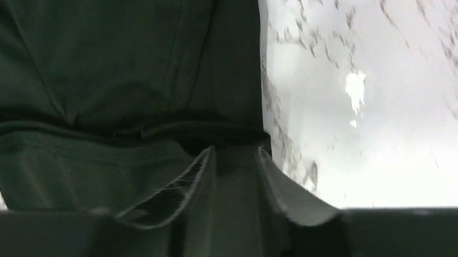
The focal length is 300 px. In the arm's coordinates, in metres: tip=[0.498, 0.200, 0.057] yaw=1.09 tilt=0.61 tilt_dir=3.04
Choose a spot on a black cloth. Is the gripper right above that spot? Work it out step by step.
Black cloth: pixel (129, 115)
Spot straight below the gripper: (248, 132)
Offset right in the image ≈ -0.078 m
Offset up in the image ≈ 0.005 m
Image right, in the arm's axes = (cos(yaw), sin(yaw)) = (cos(1.09), sin(1.09)) = (0.462, 0.887)
Image up, in the arm's axes = (-sin(yaw), cos(yaw)) = (-0.887, 0.462)
Move = offset right · image right + offset up · image up = -0.078 · (0.462, 0.887) + 0.005 · (-0.887, 0.462) = (-0.040, -0.067) m
New position = tip + move = (0.498, 0.200) + (-0.040, -0.067) = (0.458, 0.133) m
Length of the move = √((-0.040)² + (-0.067)²) = 0.078 m
Lined up (within 0.02 m)? 0.078 ≥ 0.02, so no
